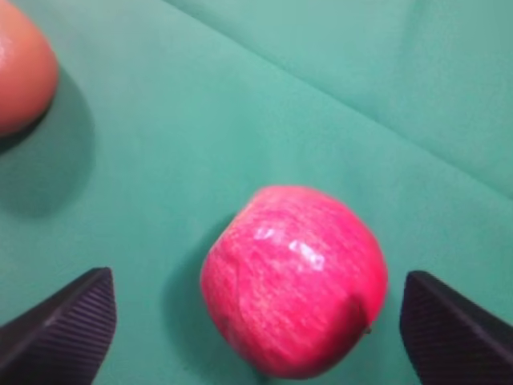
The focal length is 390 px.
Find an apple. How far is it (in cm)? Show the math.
Position in the image: (296, 279)
Endpoints: (236, 350), (352, 213)
Size in pixels = √((352 − 236)² + (350 − 213)²) = 180 px
Actual size ≈ 7.2 cm
Distance from the camera = focal length × actual size / size in pixels = 390 × 7.2 / 180 = 15.6 cm
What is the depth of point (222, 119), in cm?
22.8
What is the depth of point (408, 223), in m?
0.218
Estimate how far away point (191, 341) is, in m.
0.217
